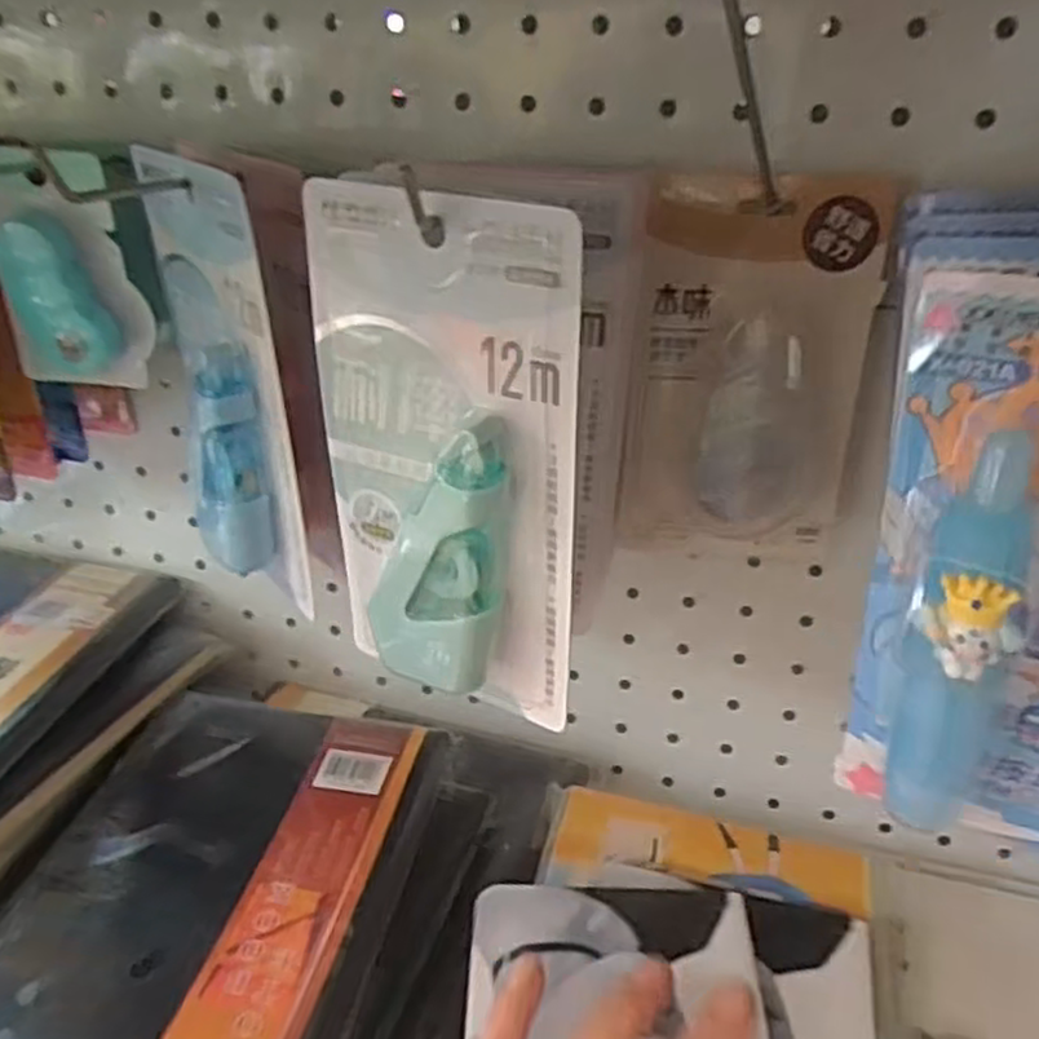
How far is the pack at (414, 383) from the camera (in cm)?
25.8
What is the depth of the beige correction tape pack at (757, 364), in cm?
32.4
